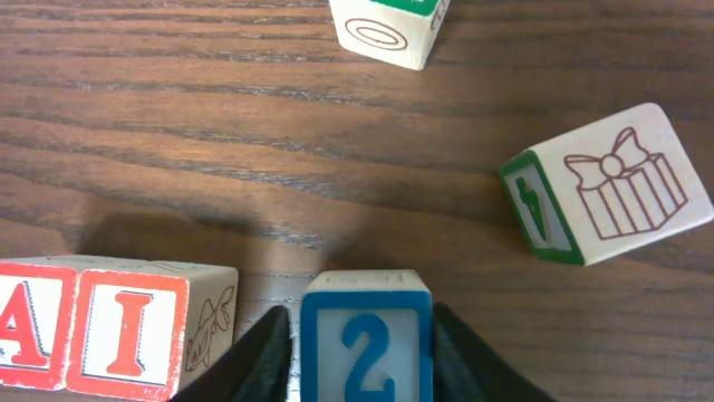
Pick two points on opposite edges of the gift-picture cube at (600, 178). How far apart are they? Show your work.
Actual size ≈ 2.9 cm
Endpoints: (581, 127), (628, 249)
Size in the image = √((628 − 581)² + (249 − 127)²) = 131 px
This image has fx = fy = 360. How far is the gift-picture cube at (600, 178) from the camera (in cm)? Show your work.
Distance = focal length × actual size / size in the image = 360 × 2.9 / 131 = 8.0 cm
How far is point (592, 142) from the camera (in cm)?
8.2
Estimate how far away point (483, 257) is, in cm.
11.1
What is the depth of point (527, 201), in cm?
9.8
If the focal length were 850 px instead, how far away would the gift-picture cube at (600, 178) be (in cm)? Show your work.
Distance = focal length × actual size / size in the image = 850 × 2.9 / 131 = 18.8 cm
